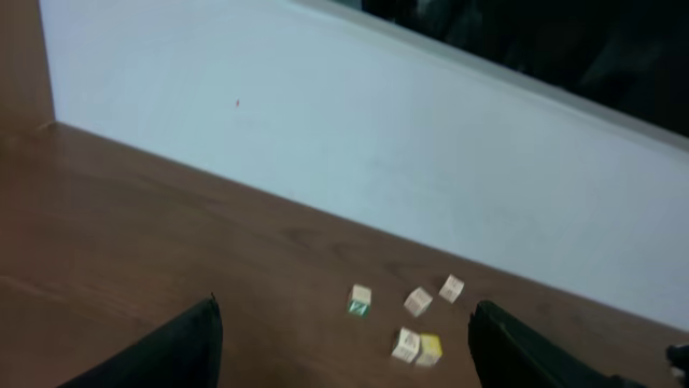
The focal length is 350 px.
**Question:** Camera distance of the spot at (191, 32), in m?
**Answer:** 0.577m.

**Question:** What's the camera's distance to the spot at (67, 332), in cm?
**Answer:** 39.4cm.

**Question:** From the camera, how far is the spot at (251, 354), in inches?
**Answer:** 17.5in.

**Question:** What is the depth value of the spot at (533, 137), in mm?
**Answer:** 607mm.

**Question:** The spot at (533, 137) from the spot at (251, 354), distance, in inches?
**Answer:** 22.2in.

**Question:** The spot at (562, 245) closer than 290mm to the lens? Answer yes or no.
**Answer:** No.

